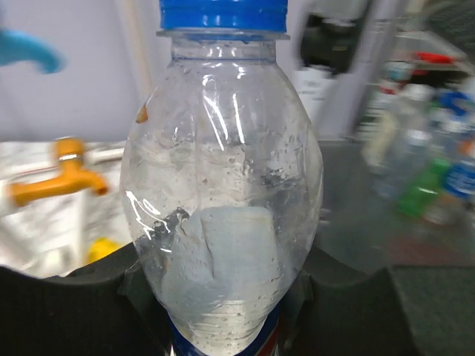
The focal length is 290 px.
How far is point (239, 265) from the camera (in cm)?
7.2
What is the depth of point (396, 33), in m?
0.623
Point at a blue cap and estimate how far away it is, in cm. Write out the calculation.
Location: (264, 15)
Endpoints: (161, 16), (286, 16)
Apparent span = 286 - 161 = 125 px
True span: about 2.9 cm
Depth = focal length * true span / apparent span = 290 * 2.9 / 125 = 6.7 cm
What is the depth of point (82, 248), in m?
0.576
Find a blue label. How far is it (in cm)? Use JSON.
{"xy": [459, 185], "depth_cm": 56.8}
